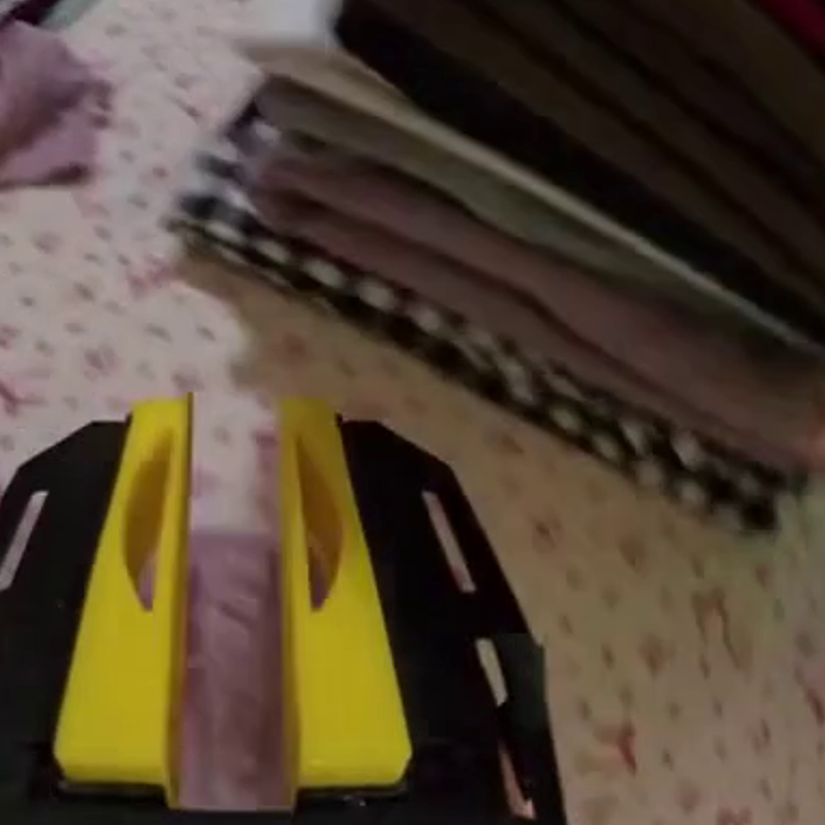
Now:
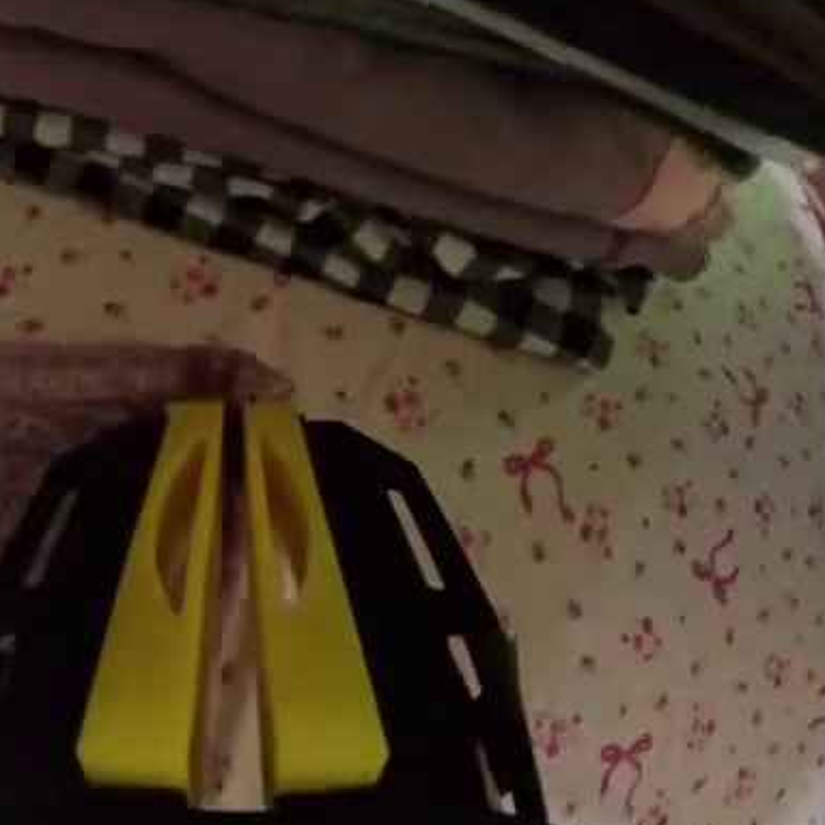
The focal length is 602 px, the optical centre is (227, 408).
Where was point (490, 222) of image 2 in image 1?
[717, 435]
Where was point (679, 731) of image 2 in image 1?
[773, 815]
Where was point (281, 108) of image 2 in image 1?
[606, 349]
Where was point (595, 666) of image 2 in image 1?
[725, 755]
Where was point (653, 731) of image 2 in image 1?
[755, 811]
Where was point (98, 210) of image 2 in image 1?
[442, 374]
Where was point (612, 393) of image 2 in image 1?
[773, 558]
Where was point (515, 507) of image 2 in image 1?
[694, 633]
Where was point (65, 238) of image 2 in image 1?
[414, 392]
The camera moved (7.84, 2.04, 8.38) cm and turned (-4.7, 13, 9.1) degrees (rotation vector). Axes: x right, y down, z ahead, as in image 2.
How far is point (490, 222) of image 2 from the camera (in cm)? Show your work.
Same point in image 1: (717, 435)
Lens distortion: too large to triangulate
Depth by eye: about 17.0 cm
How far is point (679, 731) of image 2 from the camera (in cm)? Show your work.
Same point in image 1: (773, 815)
Lens distortion: too large to triangulate
Depth by eye: about 17.3 cm
